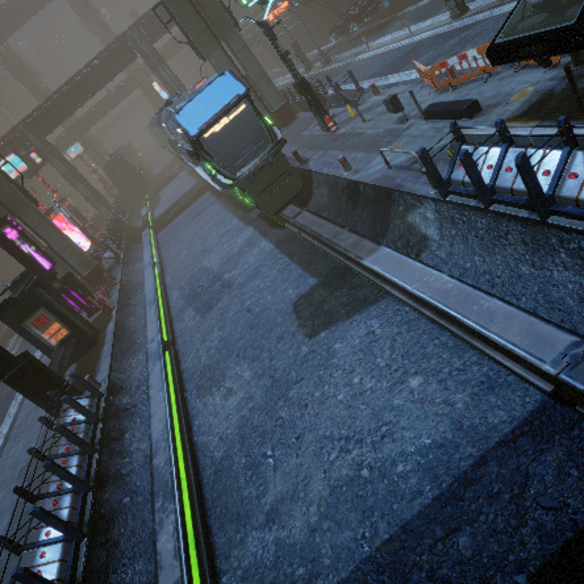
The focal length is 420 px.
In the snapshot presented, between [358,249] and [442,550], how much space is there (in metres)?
6.50

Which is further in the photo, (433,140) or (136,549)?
(433,140)

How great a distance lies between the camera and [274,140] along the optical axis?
14598 mm

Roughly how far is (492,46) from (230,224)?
14.5 metres

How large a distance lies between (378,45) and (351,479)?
2490cm

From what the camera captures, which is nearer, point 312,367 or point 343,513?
point 343,513

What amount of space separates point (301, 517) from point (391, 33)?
26382 mm

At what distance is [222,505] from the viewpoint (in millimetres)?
8451

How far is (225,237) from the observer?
19920 millimetres

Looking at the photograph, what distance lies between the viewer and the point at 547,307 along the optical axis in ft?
23.6

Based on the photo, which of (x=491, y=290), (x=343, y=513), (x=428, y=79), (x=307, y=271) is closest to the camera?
(x=343, y=513)

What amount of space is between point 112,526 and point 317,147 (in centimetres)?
1466

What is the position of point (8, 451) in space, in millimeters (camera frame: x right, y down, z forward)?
(-9814, 5486, 14125)

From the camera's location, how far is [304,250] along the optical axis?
1402cm

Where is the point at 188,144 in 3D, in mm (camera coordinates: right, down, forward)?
(-4019, -5755, 15603)

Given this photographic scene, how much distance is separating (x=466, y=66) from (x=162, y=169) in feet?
178

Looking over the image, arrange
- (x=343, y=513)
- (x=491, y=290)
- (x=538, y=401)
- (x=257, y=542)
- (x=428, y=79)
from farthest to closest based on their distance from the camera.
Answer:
(x=428, y=79) → (x=491, y=290) → (x=257, y=542) → (x=343, y=513) → (x=538, y=401)

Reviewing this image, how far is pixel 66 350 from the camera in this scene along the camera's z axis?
1558cm

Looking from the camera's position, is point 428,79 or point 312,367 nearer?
point 312,367

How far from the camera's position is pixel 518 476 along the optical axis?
5.93 m

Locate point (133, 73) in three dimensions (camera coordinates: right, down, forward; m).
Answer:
(-25.10, -34.71, 62.13)

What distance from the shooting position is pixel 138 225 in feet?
117

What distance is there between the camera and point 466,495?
614 cm
